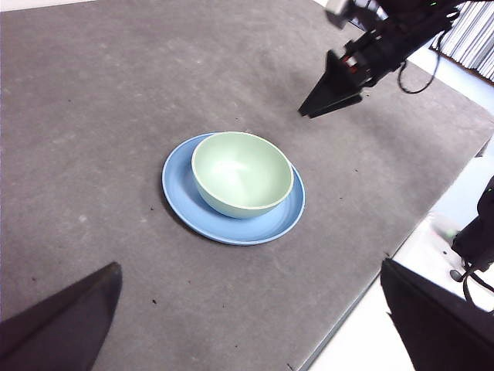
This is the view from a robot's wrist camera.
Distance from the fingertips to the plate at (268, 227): 34.6cm.
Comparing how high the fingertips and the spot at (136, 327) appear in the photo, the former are higher.
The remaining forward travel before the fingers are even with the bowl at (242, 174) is 38.7cm.
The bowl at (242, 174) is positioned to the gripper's left.
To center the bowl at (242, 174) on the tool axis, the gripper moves 1.6cm left and 9.4cm down.
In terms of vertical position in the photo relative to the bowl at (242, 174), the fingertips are further down.
